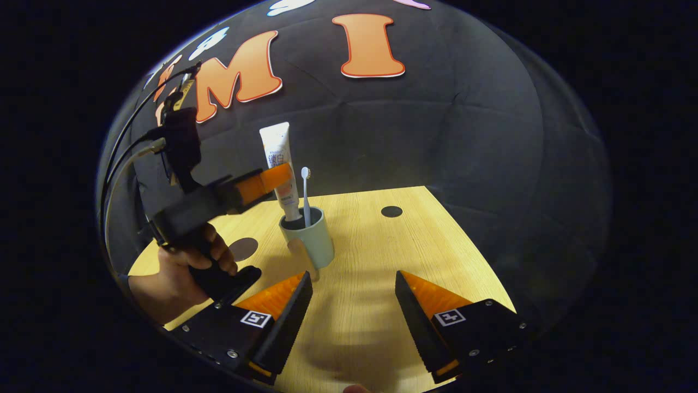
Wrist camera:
Under 40 centimetres from the camera, the cup at pixel (308, 239)? Format: JSON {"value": true}
Distance of the desktop at pixel (436, 240) relative to the spot at (336, 217)? (in cm) A rough figure will do. Format: JSON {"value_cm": 25}
Range to the desktop at pixel (436, 240)? (in cm) A rough figure will do. Format: JSON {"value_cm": 31}
Give me the depth of the spot at (336, 217). (in cm) A rough figure will do. Format: JSON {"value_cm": 44}
Tell me the distance from the viewpoint to the spot at (316, 258). (in cm) A rough figure will do. Format: JSON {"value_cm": 27}
Compute the depth of the spot at (253, 215) in camera coordinates. (in cm) A rough figure will do. Format: JSON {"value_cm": 49}
Need the closer of the spot at (254, 121) and the spot at (387, 193) to the camera. Format: JSON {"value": "spot at (254, 121)"}
What depth would a depth sensor at the camera report for the spot at (463, 197)? (in cm) A rough figure will do. Format: JSON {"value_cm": 48}
